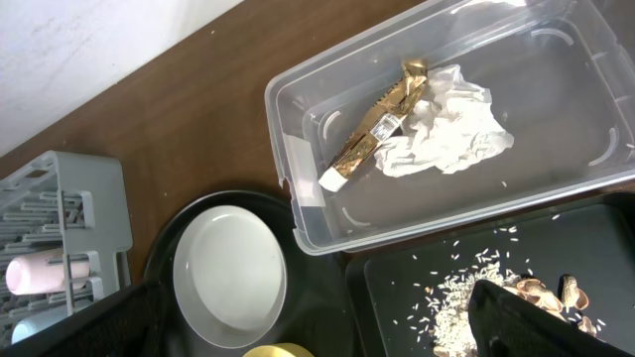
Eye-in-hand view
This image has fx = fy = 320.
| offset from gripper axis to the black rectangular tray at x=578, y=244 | right: 245 mm / down: 108 mm |
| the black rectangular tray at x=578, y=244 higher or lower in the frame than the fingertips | higher |
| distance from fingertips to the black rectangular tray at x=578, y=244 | 319 mm |
